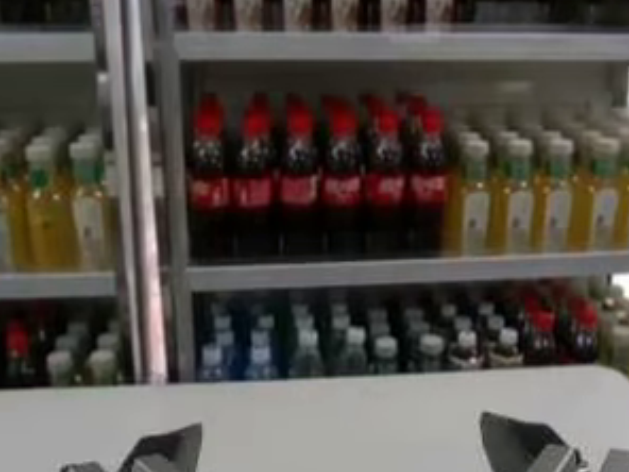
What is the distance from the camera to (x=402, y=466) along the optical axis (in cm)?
49.8

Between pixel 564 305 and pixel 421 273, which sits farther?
pixel 564 305

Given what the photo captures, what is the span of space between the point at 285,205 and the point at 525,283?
539 millimetres

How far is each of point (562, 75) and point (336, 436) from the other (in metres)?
1.175

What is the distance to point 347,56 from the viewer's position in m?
1.091

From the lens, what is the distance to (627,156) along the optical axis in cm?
117.8

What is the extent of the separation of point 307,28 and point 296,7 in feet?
0.113

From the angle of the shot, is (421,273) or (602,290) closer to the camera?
(421,273)

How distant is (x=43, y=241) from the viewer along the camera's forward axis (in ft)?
3.692

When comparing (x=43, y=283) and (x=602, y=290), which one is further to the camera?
(x=602, y=290)

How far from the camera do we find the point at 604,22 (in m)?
1.157

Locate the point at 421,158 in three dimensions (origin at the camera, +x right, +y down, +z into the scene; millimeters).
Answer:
(173, -123, 1144)

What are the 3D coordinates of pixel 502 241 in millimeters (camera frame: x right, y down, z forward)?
(317, 10, 1182)

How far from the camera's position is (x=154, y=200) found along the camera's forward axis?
1.006 meters

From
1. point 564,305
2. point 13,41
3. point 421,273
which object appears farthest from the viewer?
point 564,305

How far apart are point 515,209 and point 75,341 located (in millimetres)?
792

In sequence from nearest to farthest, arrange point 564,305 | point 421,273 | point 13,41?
point 13,41, point 421,273, point 564,305

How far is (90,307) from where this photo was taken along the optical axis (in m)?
1.345

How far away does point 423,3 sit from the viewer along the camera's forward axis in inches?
44.26

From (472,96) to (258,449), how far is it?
3.643 feet

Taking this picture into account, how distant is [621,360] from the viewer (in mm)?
1225

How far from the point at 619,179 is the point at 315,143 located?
51.7 cm

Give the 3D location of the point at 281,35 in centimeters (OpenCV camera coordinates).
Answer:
(-4.8, -29.4, 106.3)
